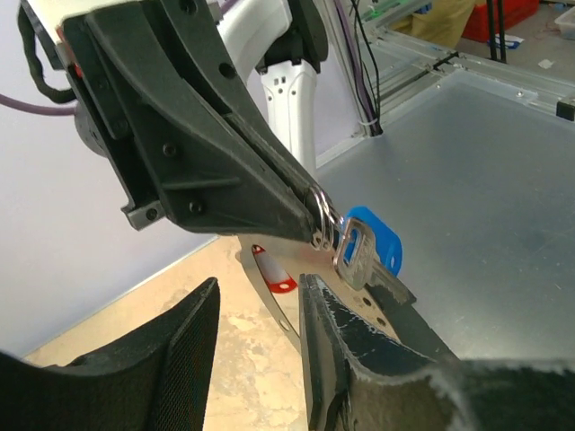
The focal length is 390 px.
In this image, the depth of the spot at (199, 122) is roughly 15.4 cm.
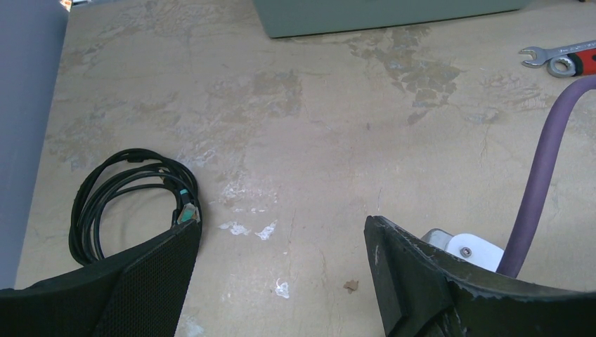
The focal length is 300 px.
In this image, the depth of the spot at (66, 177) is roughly 42.7 cm.
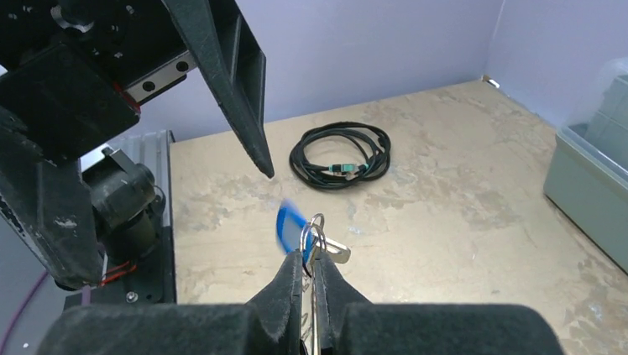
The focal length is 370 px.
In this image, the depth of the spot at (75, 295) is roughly 44.9 cm.
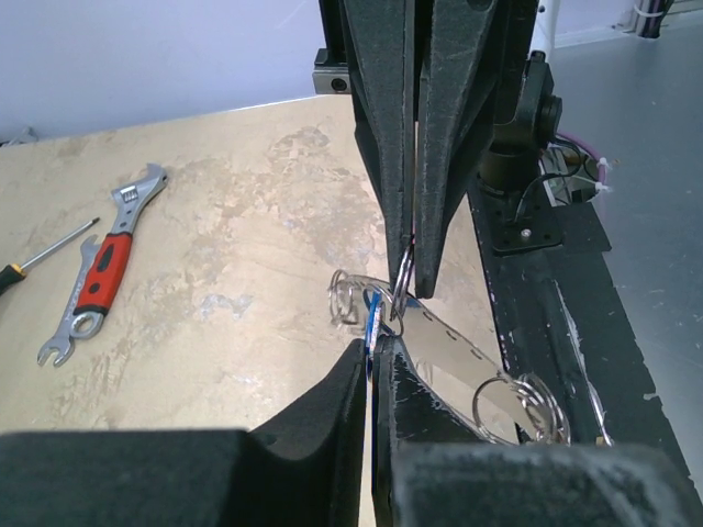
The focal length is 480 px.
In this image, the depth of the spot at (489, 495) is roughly 3.1 cm.
